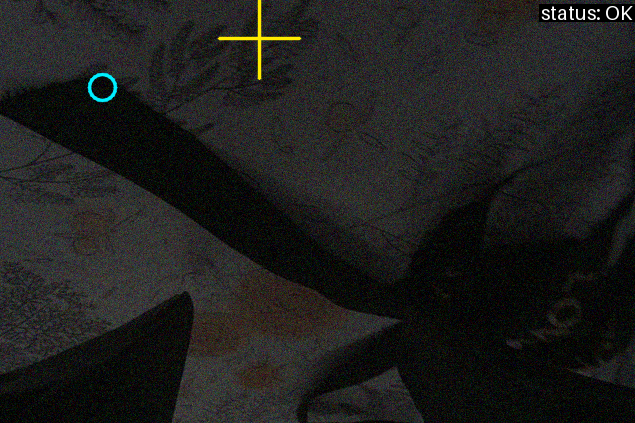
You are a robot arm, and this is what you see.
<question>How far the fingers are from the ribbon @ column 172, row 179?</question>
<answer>2.4 inches</answer>
